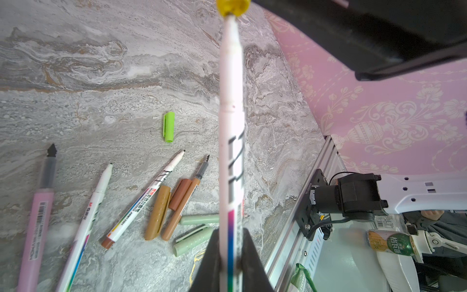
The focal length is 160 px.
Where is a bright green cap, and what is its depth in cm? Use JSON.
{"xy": [168, 126], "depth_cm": 23.4}
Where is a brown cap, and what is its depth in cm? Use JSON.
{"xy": [157, 212], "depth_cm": 19.6}
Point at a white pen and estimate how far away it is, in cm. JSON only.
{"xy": [231, 126], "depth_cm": 6.0}
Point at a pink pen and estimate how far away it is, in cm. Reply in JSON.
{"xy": [38, 222], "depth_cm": 14.0}
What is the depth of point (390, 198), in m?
0.30
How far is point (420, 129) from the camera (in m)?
0.50
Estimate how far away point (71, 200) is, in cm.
16.2
